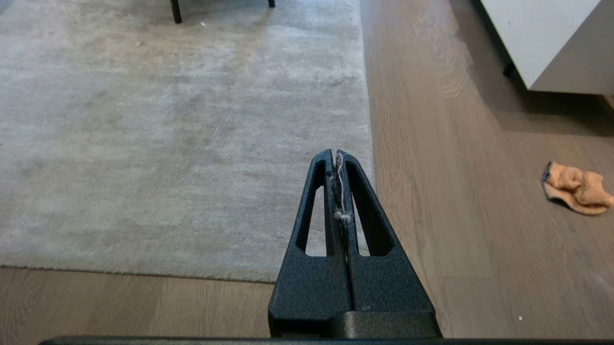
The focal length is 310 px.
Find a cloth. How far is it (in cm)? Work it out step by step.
Pixel: (577, 188)
Endpoints: (573, 210), (583, 170)
Size in pixels = sqrt((583 - 573)**2 + (210 - 170)**2) = 41 px
Actual size ~ 11.8 cm
Distance = focal length * actual size / size in pixels = 310 * 11.8 / 41 = 89.2 cm
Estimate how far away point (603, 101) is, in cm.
109.1
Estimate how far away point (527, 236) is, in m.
0.784
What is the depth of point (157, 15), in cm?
125.8
